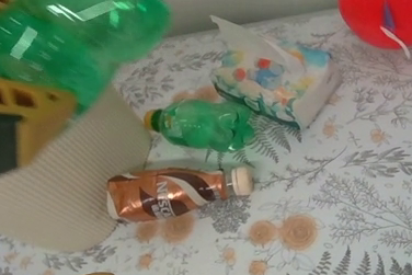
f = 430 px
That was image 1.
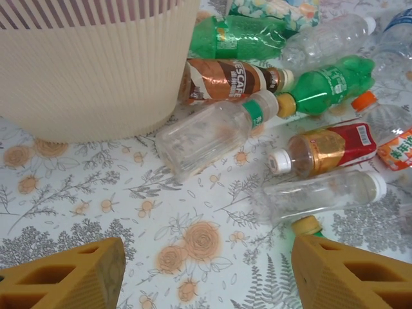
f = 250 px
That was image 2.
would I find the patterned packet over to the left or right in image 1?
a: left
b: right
b
